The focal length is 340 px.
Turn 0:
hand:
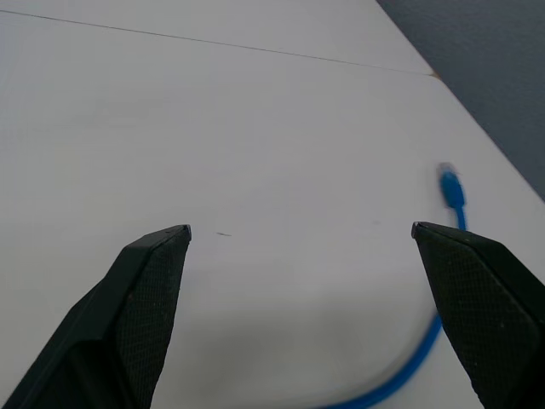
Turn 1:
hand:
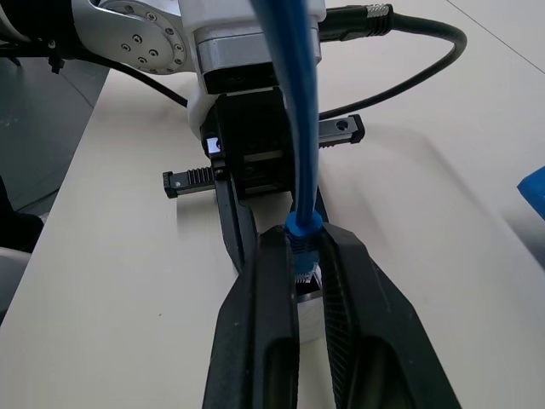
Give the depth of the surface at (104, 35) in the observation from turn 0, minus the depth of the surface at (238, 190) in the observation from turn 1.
0.106 m
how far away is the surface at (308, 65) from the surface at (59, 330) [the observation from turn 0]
approximately 0.301 m
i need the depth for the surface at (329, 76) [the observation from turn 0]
approximately 0.306 m
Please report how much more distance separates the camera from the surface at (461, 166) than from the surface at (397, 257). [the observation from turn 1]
approximately 0.042 m
